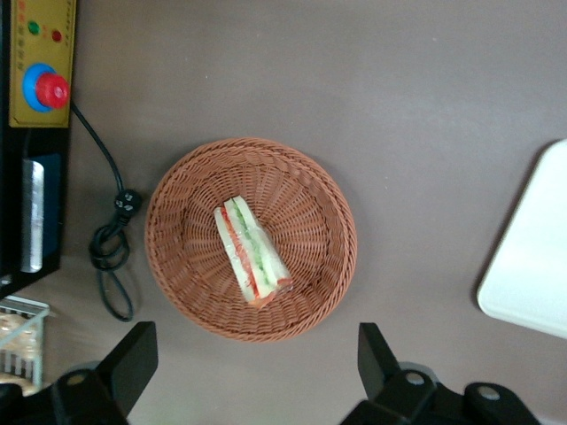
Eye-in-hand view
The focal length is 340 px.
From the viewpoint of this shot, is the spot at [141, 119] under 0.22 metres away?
No.
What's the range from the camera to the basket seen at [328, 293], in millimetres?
482 millimetres.
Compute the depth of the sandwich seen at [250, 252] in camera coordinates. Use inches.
16.9 inches.
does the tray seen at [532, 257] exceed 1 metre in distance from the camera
No.
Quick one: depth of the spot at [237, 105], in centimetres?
47.7 centimetres.
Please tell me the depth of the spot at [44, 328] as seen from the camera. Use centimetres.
60.3 centimetres.
